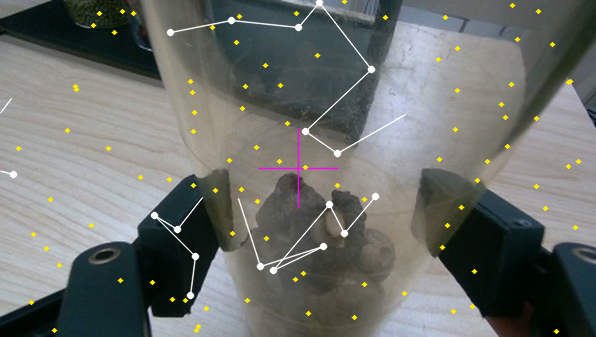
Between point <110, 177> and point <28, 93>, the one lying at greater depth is point <28, 93>.
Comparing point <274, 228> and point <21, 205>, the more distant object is point <21, 205>.
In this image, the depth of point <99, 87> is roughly 10.6 in.
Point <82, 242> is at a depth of 6.7 in.
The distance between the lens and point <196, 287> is 3.0 in.
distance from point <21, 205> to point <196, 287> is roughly 7.0 in
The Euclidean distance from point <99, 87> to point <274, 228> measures 11.0 in.
